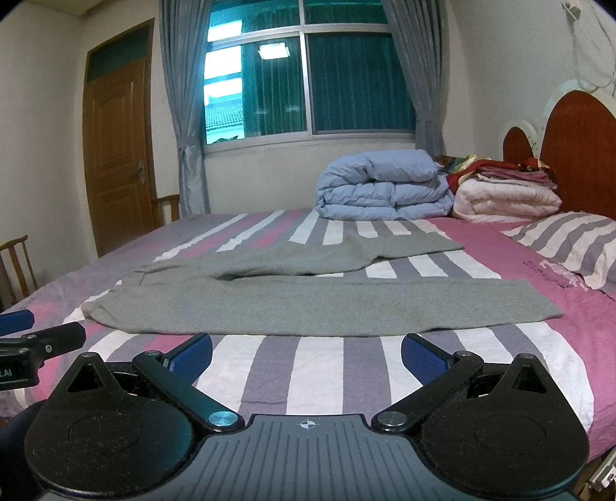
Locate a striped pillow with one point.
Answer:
(569,246)

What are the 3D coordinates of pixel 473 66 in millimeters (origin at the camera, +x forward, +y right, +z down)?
(1430, 1174, -1442)

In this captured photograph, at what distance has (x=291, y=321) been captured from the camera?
42.7 cm

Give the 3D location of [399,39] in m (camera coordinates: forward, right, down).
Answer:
(1.483, 0.632, -1.603)

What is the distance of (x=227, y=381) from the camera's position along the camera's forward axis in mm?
304

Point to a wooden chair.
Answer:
(15, 266)

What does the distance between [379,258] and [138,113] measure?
2190mm

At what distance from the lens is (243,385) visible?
29.7 centimetres

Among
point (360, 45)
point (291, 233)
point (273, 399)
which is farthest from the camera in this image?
point (360, 45)

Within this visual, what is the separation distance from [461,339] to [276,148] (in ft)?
6.124

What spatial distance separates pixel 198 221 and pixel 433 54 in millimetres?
1932

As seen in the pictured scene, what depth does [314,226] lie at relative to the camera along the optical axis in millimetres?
1038

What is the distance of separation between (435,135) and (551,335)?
5.884ft

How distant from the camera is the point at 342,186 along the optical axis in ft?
3.669

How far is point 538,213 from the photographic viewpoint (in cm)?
93.0

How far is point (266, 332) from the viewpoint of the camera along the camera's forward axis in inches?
15.65

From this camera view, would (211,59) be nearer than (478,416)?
No

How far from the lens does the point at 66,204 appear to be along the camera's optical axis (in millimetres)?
1730

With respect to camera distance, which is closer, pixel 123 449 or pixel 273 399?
pixel 123 449
